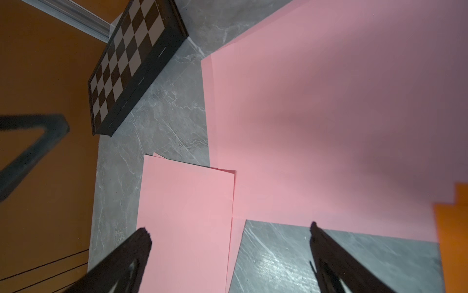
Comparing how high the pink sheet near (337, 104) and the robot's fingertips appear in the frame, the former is higher.
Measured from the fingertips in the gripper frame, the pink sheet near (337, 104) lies 99 millimetres right, 50 millimetres up and 89 millimetres forward.
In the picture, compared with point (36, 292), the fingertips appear higher.
